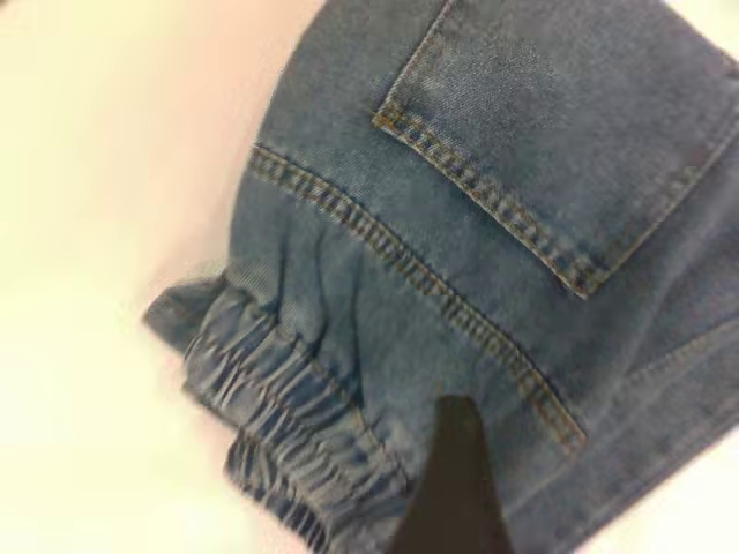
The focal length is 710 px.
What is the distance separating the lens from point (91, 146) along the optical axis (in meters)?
0.30

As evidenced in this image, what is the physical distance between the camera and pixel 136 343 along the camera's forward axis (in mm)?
299

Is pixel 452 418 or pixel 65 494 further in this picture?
pixel 65 494

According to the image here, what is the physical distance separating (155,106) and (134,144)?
0.060ft

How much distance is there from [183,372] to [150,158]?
9.0 cm

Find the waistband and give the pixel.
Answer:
[290,428]

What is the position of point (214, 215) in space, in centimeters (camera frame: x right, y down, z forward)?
(-6.7, -2.9, 29.4)

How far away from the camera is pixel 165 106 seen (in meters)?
0.30

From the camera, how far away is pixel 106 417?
0.30m

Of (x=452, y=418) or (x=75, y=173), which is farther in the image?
(x=75, y=173)

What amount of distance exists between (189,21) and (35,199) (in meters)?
0.10

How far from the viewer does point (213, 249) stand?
294mm

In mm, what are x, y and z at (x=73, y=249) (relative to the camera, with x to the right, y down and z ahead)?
(-129, -15, 303)

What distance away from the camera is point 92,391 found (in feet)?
0.99

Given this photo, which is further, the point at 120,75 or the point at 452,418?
the point at 120,75

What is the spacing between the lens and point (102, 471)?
30.2 centimetres

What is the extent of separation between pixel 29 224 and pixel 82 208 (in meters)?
0.03

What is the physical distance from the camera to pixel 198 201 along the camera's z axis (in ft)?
0.97
